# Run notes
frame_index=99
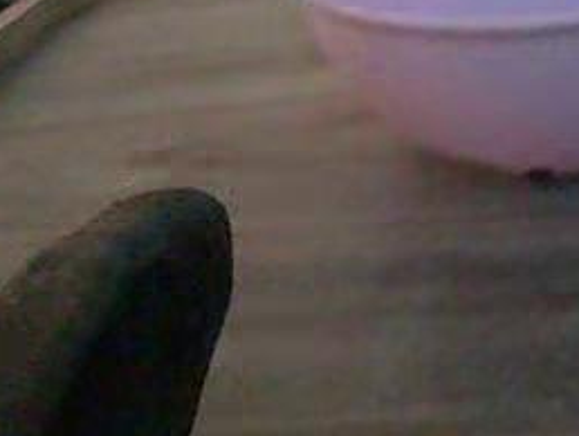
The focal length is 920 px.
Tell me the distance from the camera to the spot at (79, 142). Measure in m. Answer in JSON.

{"result_m": 0.340}

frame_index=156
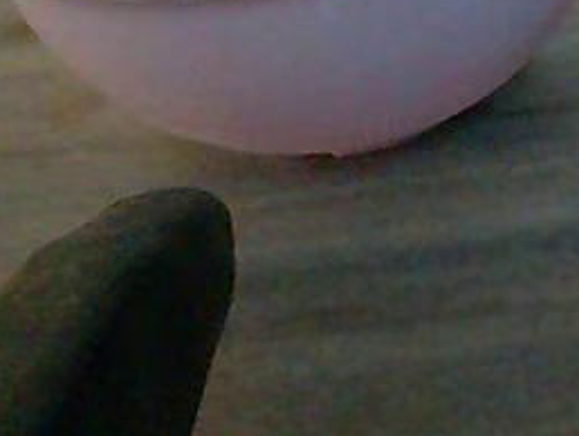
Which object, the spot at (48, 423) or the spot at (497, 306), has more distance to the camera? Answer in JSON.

{"result": "spot at (497, 306)"}

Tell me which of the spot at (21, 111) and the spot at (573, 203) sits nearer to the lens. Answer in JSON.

{"result": "spot at (573, 203)"}

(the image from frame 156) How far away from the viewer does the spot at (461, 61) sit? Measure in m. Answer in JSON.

{"result_m": 0.184}

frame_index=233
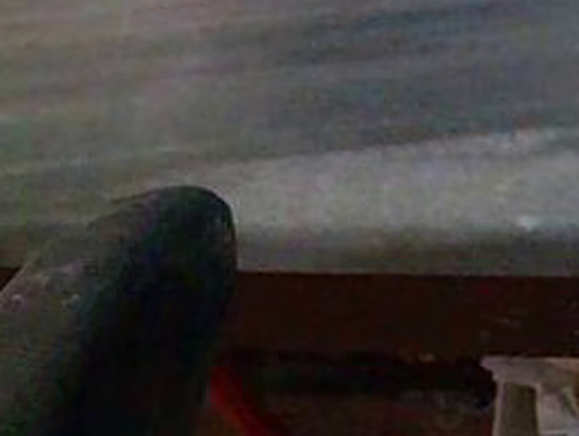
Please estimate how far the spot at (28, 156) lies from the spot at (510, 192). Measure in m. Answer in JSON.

{"result_m": 0.123}

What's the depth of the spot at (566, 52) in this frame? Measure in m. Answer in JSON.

{"result_m": 0.216}

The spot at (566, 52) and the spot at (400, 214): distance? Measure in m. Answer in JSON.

{"result_m": 0.064}

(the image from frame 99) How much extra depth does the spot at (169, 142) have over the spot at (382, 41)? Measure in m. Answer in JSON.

{"result_m": 0.113}

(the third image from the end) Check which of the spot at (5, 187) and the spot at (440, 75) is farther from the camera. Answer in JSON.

{"result": "spot at (5, 187)"}

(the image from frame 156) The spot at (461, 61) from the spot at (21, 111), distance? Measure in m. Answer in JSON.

{"result_m": 0.140}

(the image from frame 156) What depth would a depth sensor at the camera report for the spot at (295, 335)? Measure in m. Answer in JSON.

{"result_m": 0.179}

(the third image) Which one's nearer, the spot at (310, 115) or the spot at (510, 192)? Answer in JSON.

{"result": "spot at (510, 192)"}

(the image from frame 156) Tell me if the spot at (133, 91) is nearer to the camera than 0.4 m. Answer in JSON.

{"result": true}

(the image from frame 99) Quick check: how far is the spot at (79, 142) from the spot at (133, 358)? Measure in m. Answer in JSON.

{"result_m": 0.271}

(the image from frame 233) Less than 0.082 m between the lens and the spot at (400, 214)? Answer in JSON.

{"result": false}

